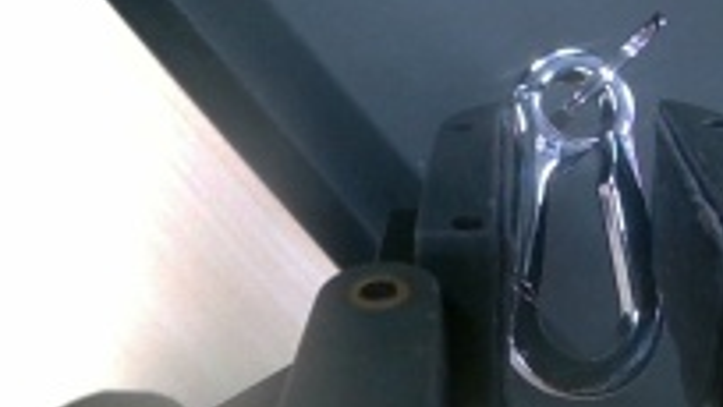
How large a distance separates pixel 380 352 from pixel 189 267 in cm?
12.8

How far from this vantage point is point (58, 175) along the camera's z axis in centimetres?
19.1

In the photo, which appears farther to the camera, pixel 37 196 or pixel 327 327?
pixel 37 196

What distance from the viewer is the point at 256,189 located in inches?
7.22

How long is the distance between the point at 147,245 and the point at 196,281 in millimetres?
14

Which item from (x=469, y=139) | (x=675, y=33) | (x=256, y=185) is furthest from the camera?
(x=256, y=185)

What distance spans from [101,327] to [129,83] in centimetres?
5.6

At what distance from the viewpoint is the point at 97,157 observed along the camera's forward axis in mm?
189

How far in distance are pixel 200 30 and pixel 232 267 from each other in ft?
0.179

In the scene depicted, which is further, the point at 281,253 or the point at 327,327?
the point at 281,253

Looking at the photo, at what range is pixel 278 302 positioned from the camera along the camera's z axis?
0.186 metres

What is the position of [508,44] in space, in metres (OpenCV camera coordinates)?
(0.033, -0.036, 0.169)

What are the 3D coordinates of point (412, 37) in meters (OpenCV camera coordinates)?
(0.012, -0.038, 0.173)

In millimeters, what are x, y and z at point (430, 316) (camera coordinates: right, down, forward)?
(6, 10, 71)

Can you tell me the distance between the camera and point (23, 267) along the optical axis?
0.195m

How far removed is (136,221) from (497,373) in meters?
0.128

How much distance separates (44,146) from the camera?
19.1 centimetres

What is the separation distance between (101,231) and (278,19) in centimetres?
6.3

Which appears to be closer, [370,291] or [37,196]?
[370,291]

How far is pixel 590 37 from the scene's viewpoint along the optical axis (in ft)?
0.542

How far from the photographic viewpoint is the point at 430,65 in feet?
0.567

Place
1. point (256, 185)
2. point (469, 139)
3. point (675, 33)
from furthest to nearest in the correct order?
point (256, 185) → point (675, 33) → point (469, 139)

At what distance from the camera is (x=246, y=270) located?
0.186m
